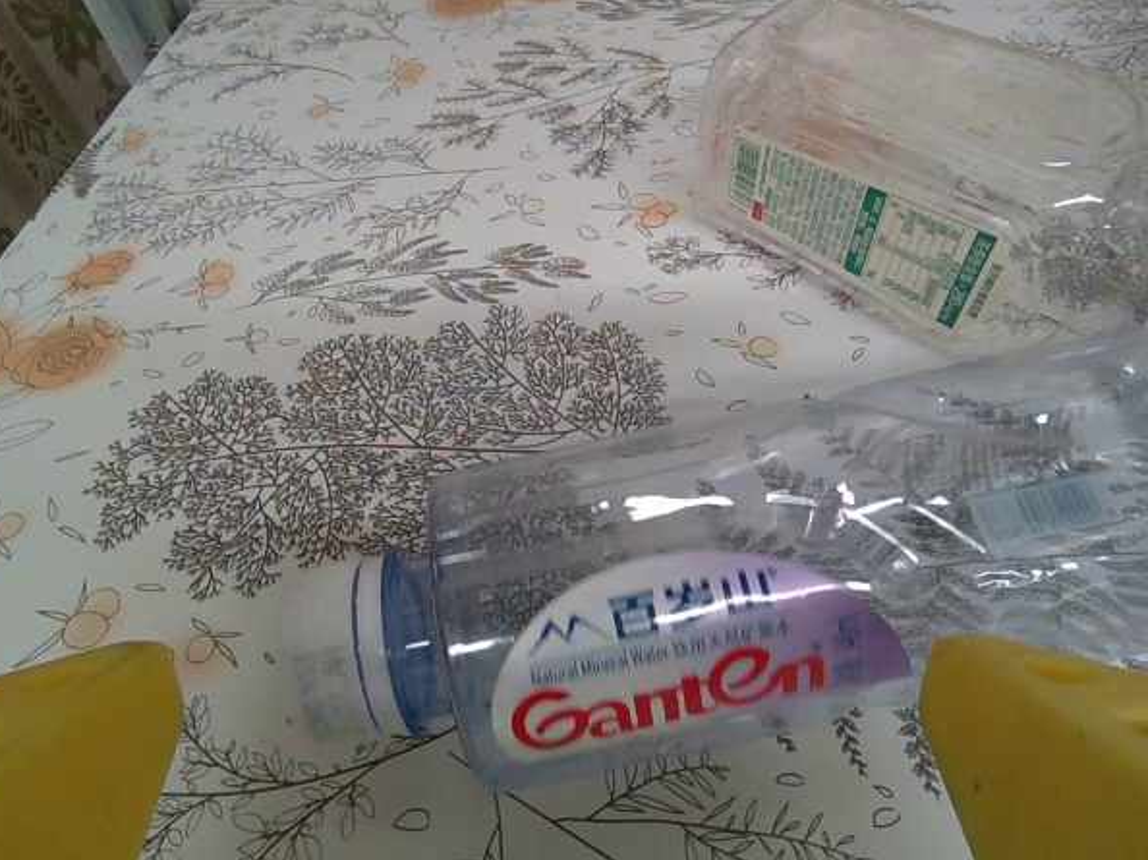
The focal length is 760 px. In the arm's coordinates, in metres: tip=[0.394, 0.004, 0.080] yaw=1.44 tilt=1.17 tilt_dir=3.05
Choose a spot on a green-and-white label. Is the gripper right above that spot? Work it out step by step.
Green-and-white label: pixel (859, 229)
Spot straight below the gripper: (564, 728)
Error right in the image ≈ 0.075 m
Error up in the image ≈ 0.118 m
Image right, in the arm's axes = (cos(yaw), sin(yaw)) = (cos(1.44), sin(1.44)) = (0.130, 0.991)
Image up, in the arm's axes = (-sin(yaw), cos(yaw)) = (-0.991, 0.130)
Move = error right × image right + error up × image up = 0.075 × (0.130, 0.991) + 0.118 × (-0.991, 0.130) = (-0.107, 0.090) m
New position = tip + move = (0.394, 0.004) + (-0.107, 0.090) = (0.287, 0.094) m
Length of the move = √((-0.107)² + 0.090²) = 0.140 m
Lined up (within 0.02 m)? 0.140 ≥ 0.02, so no
